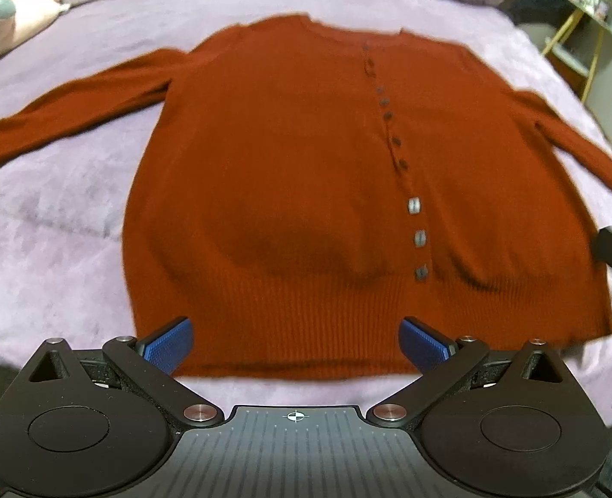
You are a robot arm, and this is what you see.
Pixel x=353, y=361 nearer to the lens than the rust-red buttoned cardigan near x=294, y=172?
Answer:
Yes.
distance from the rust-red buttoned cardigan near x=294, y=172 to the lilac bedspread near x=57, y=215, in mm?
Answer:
236 millimetres.
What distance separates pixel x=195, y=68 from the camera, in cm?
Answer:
33.9 centimetres.
